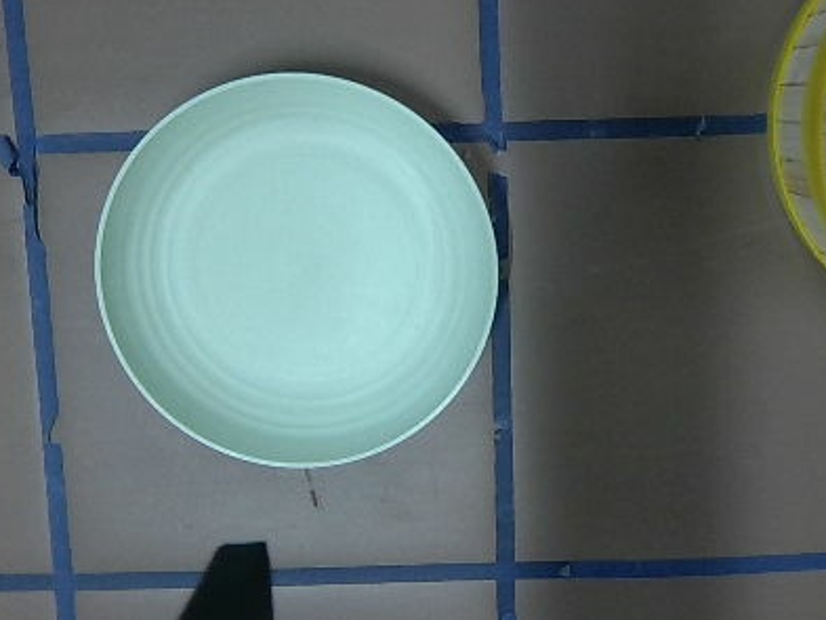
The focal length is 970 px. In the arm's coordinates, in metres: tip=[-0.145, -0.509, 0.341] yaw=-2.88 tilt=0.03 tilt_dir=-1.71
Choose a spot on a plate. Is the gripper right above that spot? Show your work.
Plate: pixel (297, 274)
Spot straight below the gripper: (508, 269)
Error right in the picture ~ -0.110 m
Error up in the picture ~ 0.000 m
Picture right, in the arm's axes = (cos(yaw), sin(yaw)) = (cos(-2.88), sin(-2.88)) = (-0.966, -0.259)
Picture up, in the arm's axes = (-sin(yaw), cos(yaw)) = (0.259, -0.966)
Move = error right * picture right + error up * picture up = -0.110 * (-0.966, -0.259) + 0.000 * (0.259, -0.966) = (0.106, 0.028) m
Target = tip + move = (-0.145, -0.509) + (0.106, 0.028) = (-0.039, -0.481) m
Length of the move = sqrt(0.106**2 + 0.028**2) = 0.110 m
Lined up (within 0.02 m)? 0.110 >= 0.02, so no
